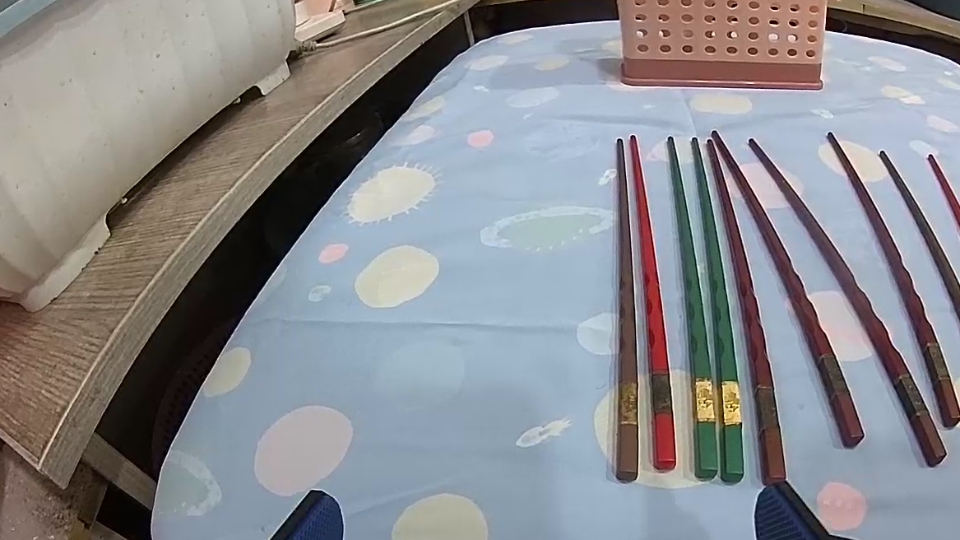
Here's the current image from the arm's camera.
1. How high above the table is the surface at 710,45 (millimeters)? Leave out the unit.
35
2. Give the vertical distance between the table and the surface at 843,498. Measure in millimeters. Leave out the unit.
0
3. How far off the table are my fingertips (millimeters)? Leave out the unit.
43
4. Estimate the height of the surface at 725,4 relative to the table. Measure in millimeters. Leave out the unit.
74
